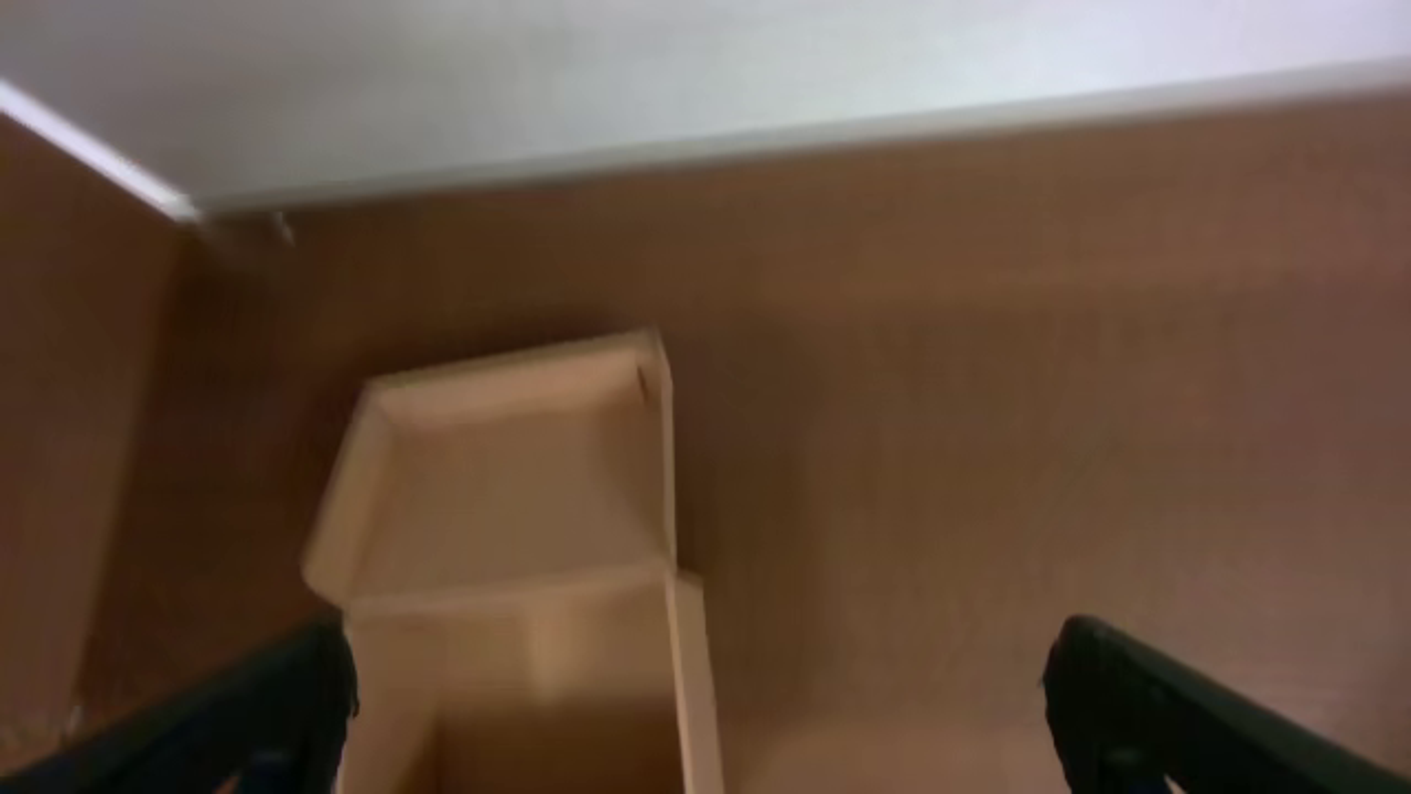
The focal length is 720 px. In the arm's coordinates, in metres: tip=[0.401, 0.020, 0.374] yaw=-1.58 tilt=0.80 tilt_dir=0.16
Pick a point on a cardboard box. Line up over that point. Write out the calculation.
Cardboard box: at (492, 559)
Where the gripper would land: (806, 644)
Offset right in the image ≈ -0.182 m
Offset up in the image ≈ 0.045 m
Image right, in the arm's axes = (cos(yaw), sin(yaw)) = (cos(-1.58), sin(-1.58)) = (-0.009, -1.000)
Image up, in the arm's axes = (-sin(yaw), cos(yaw)) = (1.000, -0.009)
Move = offset right × image right + offset up × image up = -0.182 × (-0.009, -1.000) + 0.045 × (1.000, -0.009) = (0.047, 0.182) m
New position = tip + move = (0.401, 0.020) + (0.047, 0.182) = (0.448, 0.202) m
Length of the move = √(0.047² + 0.182²) = 0.188 m
Lined up already (within 0.02 m)? 0.188 ≥ 0.02, so no
